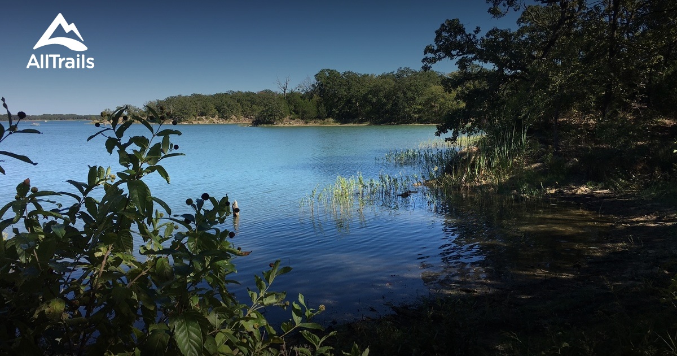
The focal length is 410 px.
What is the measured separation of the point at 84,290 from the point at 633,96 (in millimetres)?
19383

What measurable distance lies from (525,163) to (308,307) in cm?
1339

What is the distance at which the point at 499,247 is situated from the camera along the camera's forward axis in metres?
8.84

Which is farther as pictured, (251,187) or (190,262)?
(251,187)

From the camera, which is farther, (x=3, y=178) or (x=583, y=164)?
(x=3, y=178)

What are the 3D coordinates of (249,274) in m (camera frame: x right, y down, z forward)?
(-1.80, 1.94, 8.27)

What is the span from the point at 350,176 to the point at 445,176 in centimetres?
592

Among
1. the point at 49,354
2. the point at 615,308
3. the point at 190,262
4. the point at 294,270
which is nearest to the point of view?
the point at 190,262

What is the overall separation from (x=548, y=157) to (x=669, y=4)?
6.08 m

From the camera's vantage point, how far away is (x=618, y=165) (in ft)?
44.8

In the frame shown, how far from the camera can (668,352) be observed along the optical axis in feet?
10.0

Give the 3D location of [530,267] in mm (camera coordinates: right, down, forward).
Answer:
(3469, 1620, 7410)

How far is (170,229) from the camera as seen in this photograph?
2881mm

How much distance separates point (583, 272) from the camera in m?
6.81

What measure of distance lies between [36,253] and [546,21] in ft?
76.7

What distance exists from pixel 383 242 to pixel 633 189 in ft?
25.9

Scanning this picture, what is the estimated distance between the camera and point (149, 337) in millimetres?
2104

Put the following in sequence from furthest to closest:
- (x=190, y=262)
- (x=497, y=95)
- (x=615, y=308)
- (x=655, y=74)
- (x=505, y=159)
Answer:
(x=497, y=95), (x=505, y=159), (x=655, y=74), (x=615, y=308), (x=190, y=262)

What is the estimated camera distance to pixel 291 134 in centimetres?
6756

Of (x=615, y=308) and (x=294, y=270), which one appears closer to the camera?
(x=615, y=308)

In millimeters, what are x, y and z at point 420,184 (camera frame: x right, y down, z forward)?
(3652, 291, 18328)

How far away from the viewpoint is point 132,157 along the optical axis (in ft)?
7.90

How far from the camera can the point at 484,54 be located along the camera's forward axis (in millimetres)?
19359
